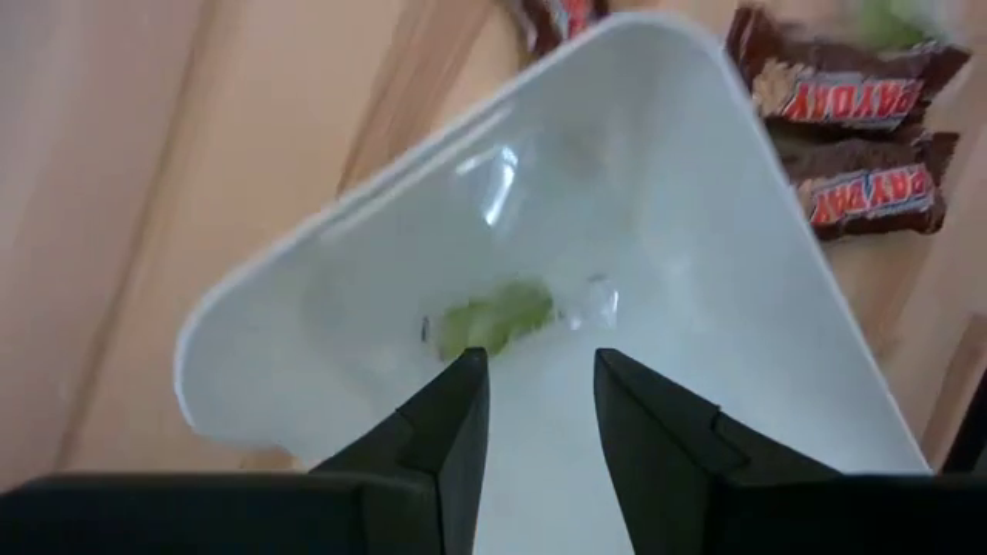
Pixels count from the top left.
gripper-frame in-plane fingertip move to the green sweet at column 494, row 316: It's 1 centimetre to the left and 2 centimetres down.
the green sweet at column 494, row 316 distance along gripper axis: 7 centimetres.
